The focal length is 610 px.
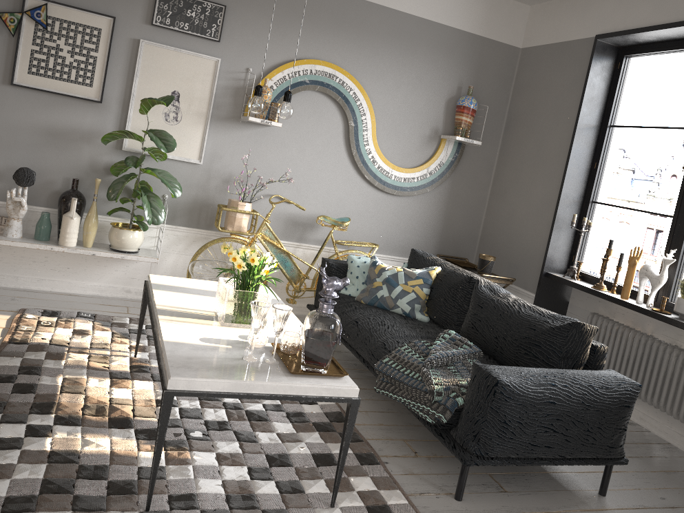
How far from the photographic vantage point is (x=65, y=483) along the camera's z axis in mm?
2228

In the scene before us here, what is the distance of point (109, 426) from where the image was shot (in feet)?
8.86

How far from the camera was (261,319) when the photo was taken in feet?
7.79

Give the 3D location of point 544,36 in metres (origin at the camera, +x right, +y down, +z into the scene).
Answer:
(1.72, -1.87, 5.06)

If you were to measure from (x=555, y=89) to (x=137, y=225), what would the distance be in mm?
3448

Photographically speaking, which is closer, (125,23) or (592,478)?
(592,478)

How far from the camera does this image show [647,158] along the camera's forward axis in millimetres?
41623

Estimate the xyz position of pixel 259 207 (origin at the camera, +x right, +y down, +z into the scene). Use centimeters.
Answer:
(-66, -39, 484)

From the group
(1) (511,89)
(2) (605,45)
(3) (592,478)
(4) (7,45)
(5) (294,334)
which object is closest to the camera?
(5) (294,334)

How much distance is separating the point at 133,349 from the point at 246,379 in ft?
5.40

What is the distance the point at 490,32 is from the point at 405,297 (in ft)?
8.77

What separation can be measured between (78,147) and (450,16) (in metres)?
3.15

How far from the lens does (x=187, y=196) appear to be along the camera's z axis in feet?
15.2

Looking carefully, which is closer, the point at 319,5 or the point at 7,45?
the point at 7,45

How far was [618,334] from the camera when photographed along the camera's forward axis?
14.0 ft

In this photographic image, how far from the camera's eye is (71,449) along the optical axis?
2.46 metres

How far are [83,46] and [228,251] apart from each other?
2363 millimetres

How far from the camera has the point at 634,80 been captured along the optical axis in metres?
4.66

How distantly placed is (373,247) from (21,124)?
2.77 metres

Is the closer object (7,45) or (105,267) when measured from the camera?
(7,45)

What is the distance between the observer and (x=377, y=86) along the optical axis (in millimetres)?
4956

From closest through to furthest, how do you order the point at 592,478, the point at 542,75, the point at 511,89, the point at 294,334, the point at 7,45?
the point at 294,334 → the point at 592,478 → the point at 7,45 → the point at 542,75 → the point at 511,89

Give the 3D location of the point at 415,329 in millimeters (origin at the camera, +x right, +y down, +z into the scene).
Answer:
(444, 442, 3749)
